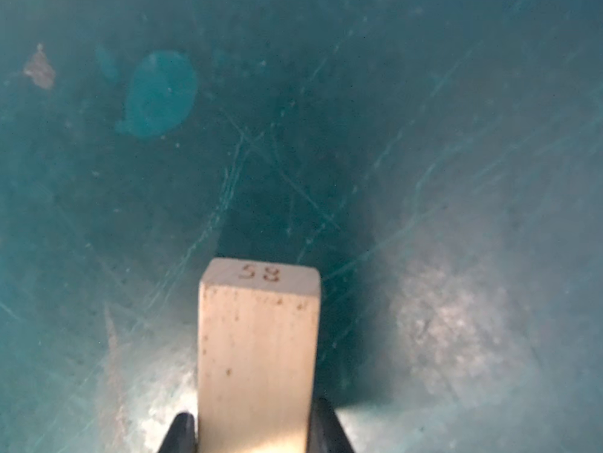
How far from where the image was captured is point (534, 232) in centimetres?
9.4

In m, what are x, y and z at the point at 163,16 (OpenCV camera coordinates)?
(-0.029, -0.042, 0.081)

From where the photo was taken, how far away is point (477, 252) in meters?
0.10

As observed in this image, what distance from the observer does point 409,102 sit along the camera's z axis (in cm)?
8.7

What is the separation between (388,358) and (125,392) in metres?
0.07

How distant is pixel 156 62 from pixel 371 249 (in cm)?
6.1

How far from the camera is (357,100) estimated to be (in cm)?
8.6

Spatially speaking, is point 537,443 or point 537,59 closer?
point 537,59

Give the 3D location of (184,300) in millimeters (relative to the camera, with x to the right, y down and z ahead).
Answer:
(-29, 17, 99)

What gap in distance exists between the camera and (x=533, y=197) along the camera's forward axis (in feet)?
0.30

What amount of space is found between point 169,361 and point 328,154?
0.06 m

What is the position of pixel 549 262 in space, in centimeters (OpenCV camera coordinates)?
(5.1, 0.7, 9.6)

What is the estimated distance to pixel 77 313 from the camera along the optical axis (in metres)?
0.10

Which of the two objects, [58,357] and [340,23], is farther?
[58,357]

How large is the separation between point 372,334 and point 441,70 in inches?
2.20

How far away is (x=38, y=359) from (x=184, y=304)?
46 millimetres

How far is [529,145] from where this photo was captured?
0.294ft

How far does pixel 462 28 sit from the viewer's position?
8.3 centimetres

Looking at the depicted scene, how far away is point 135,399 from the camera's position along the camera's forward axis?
0.11 metres

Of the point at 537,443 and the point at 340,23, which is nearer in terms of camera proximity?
the point at 340,23

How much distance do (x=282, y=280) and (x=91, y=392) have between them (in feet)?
0.21
